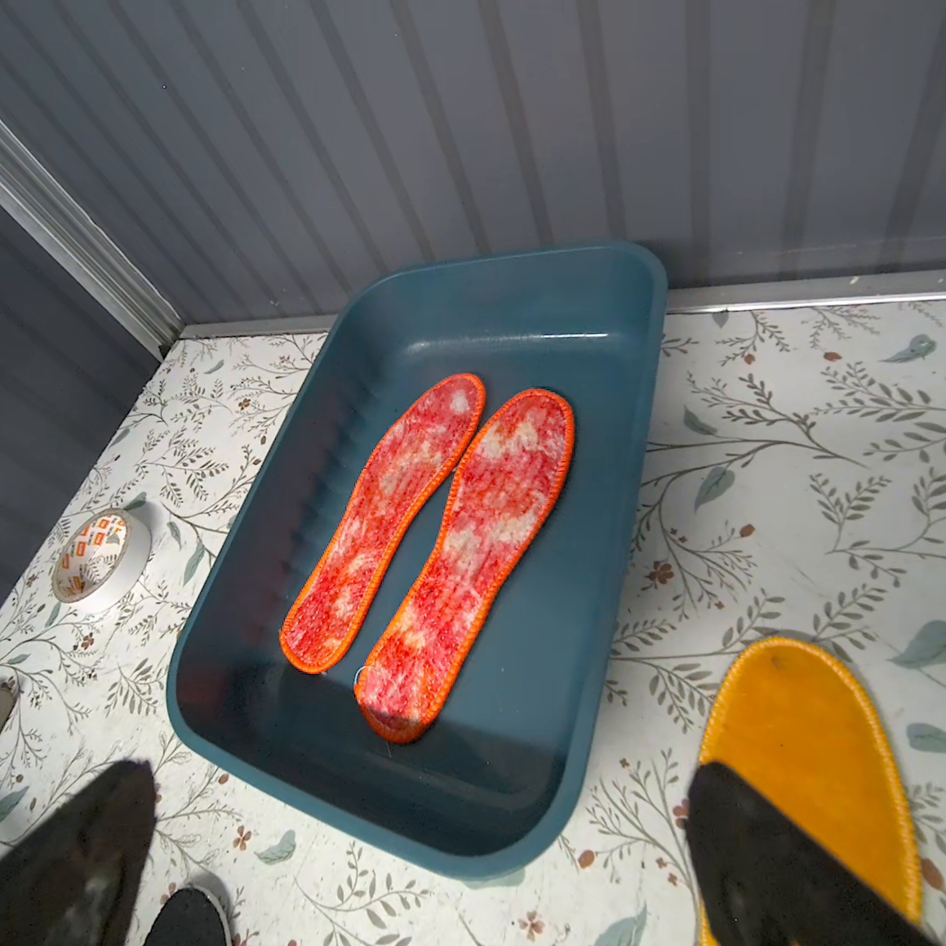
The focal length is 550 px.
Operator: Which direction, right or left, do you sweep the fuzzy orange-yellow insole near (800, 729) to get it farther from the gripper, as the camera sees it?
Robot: right
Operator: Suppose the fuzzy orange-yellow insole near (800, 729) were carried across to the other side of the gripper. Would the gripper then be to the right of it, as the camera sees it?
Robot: yes
